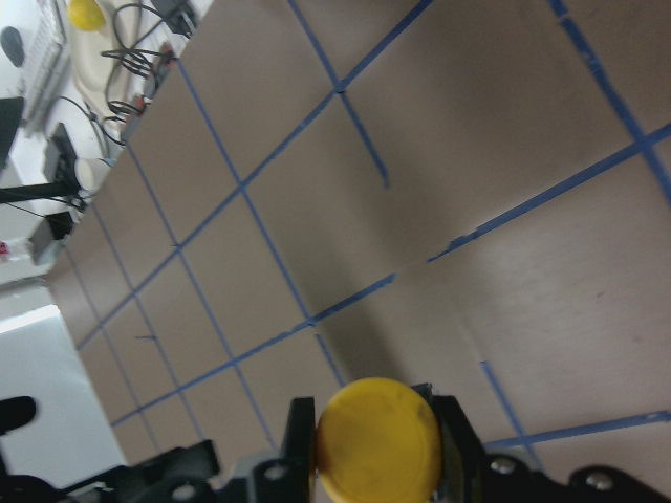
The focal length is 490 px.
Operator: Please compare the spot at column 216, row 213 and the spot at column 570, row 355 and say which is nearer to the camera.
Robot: the spot at column 570, row 355
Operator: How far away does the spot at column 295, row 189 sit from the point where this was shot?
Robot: 698 millimeters
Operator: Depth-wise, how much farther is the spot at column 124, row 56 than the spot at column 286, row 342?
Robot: 166 millimeters
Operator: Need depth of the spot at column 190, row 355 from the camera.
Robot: 1002 millimeters
